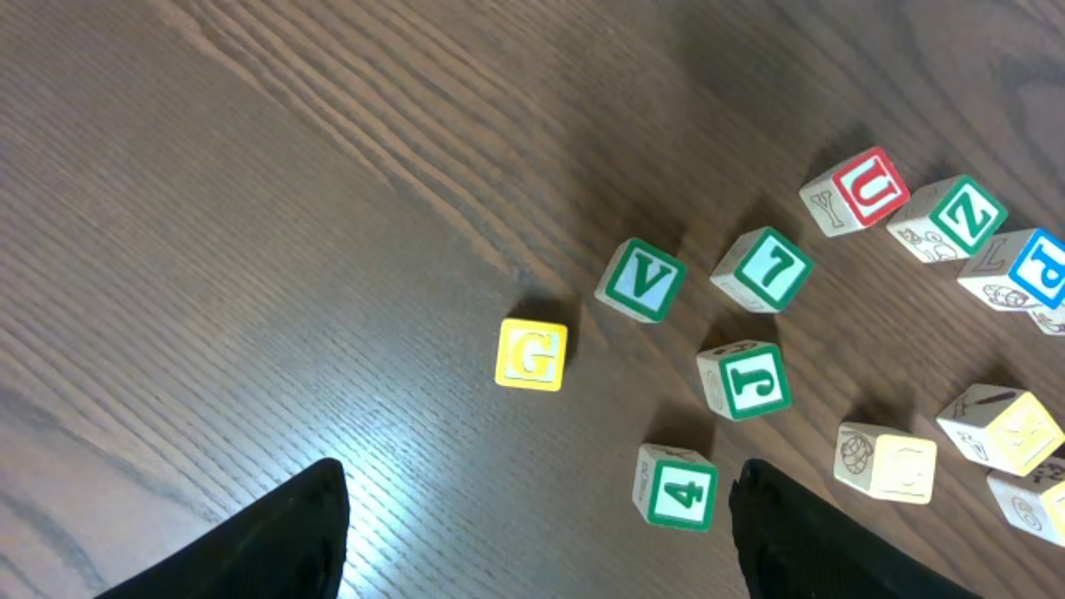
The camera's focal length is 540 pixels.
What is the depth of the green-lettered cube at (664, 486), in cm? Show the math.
True size ≈ 3.8 cm
Edge pixels: (634, 482), (715, 493)
Size in pixels = √((715 - 634)² + (493 - 482)²) = 82 px
Depth = focal length · true size / size in pixels = 540 · 3.8 / 82 = 25.0 cm
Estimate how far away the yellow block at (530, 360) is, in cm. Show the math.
True size ≈ 3.1 cm
Edge pixels: (527, 389), (535, 321)
Size in pixels = √((535 - 527)² + (389 - 321)²) = 68 px
Depth = focal length · true size / size in pixels = 540 · 3.1 / 68 = 24.6 cm
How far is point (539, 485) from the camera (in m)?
0.274
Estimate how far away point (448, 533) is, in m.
0.271
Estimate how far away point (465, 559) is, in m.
0.271
